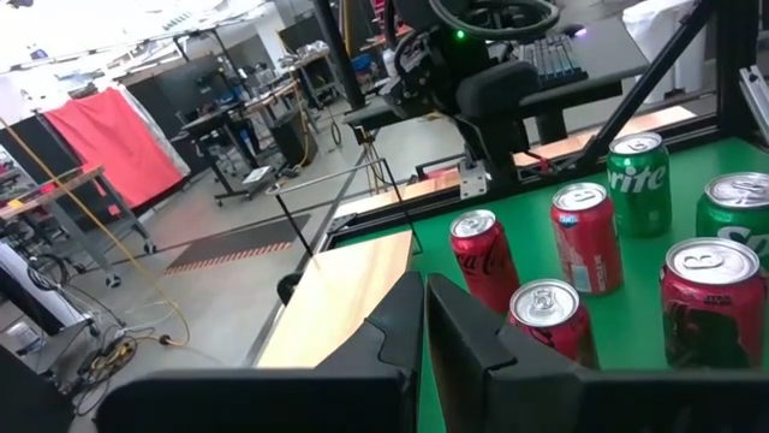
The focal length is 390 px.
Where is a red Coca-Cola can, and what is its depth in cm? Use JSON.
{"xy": [478, 241], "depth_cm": 43.8}
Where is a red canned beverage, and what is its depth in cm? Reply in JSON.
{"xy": [583, 209], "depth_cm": 40.5}
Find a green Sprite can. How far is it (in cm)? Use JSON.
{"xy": [637, 161], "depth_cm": 45.7}
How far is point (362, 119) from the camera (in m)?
1.149
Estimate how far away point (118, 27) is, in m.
4.901
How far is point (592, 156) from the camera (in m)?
0.666
